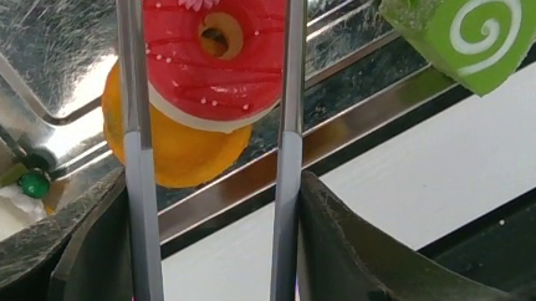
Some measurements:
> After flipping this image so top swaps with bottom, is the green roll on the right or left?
Right
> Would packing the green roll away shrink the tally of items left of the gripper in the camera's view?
No
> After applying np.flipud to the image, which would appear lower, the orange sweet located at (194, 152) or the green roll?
The green roll
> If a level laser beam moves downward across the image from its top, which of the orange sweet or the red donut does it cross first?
The red donut
